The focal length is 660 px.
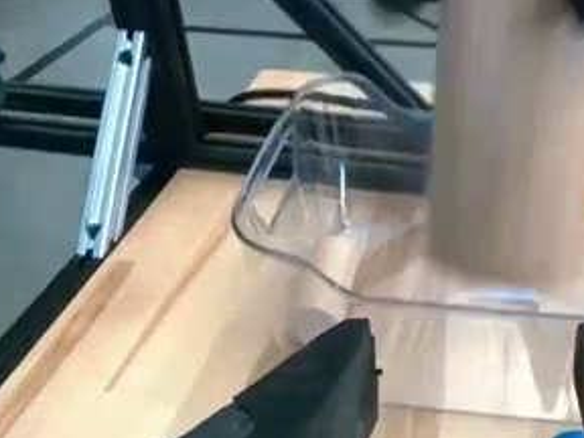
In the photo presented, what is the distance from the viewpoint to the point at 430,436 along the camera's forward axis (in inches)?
12.32

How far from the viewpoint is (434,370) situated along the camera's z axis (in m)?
0.342

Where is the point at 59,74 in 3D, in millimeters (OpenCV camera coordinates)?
(-815, -521, 2566)

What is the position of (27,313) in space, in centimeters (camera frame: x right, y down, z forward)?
(-15.1, 5.5, 41.5)

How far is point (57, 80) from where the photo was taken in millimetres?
2524

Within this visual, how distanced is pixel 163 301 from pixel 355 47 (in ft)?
0.654

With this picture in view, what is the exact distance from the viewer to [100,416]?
350 mm

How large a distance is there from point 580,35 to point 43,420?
0.337 m

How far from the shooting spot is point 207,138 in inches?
20.90

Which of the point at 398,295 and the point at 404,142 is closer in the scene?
the point at 398,295

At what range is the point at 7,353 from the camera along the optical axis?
39.2 cm

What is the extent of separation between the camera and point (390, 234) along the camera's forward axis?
42.8 centimetres

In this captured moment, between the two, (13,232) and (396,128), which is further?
(13,232)

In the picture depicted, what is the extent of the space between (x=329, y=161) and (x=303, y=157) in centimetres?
1.9

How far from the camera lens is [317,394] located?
0.257 ft

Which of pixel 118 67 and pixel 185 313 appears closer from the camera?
pixel 185 313

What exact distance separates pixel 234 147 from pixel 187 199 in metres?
0.057

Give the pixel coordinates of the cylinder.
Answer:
[522,108]
